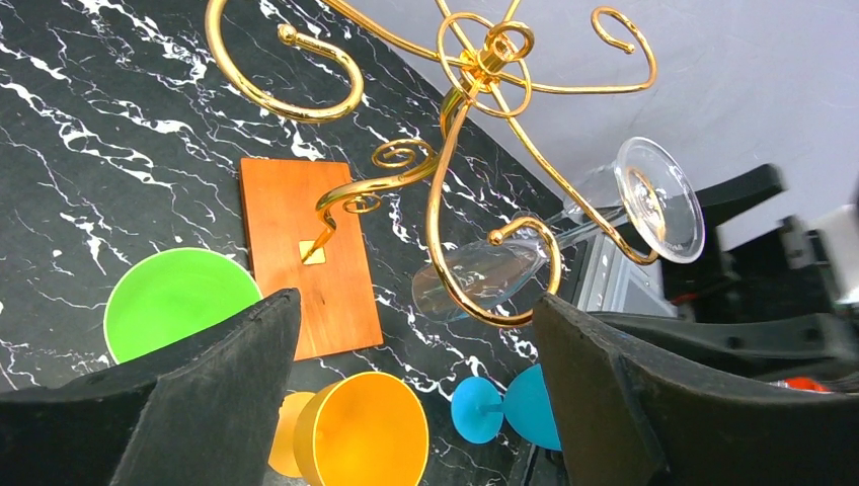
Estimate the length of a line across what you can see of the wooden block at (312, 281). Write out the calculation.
Physical size ≈ 20.9 cm
Endpoints: (289, 161), (327, 354)
Size in the image = √((327 - 289)² + (354 - 161)²) = 197 px
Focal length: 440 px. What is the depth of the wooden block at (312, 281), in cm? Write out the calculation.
Distance = focal length · physical size / size in the image = 440 · 20.9 / 197 = 46.7 cm
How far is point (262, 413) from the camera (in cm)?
11.7
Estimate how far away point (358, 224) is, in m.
0.494
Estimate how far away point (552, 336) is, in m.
0.129
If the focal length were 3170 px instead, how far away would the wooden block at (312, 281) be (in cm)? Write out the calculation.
Distance = focal length · physical size / size in the image = 3170 · 20.9 / 197 = 336.3 cm
